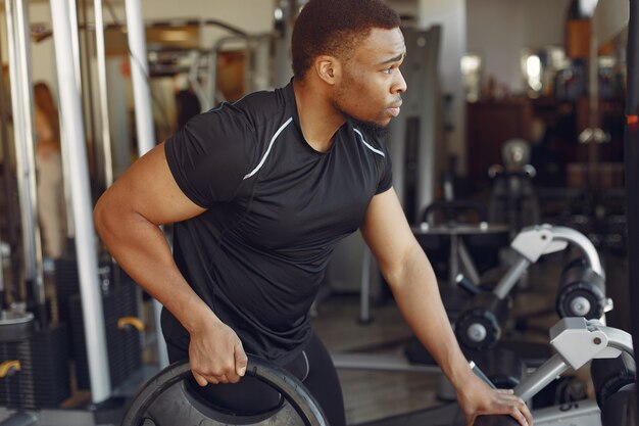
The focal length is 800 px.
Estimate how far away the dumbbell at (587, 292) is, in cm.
211.3
